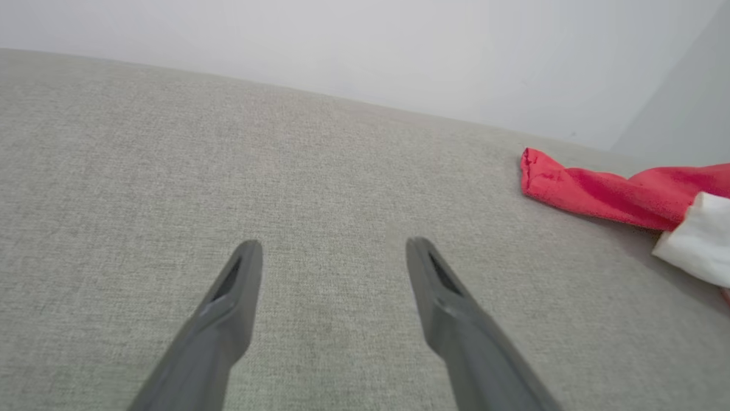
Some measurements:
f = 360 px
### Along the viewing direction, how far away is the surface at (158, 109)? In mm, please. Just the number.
271

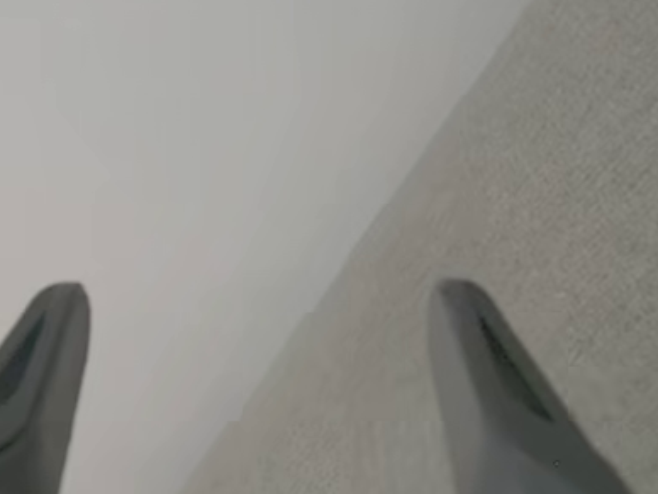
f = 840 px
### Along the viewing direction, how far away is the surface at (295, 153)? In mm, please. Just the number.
606

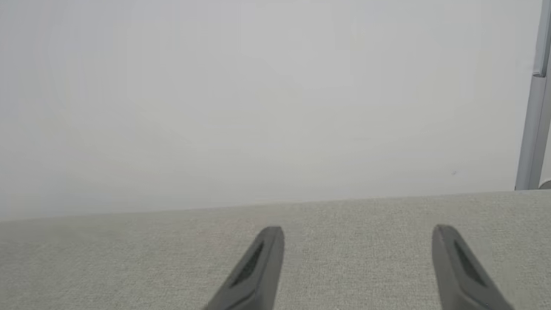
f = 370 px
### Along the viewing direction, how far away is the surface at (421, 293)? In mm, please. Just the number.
269

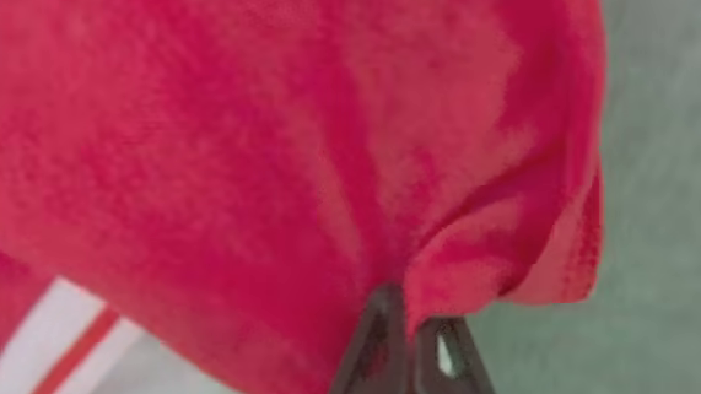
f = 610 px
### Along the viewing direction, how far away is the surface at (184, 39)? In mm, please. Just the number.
112

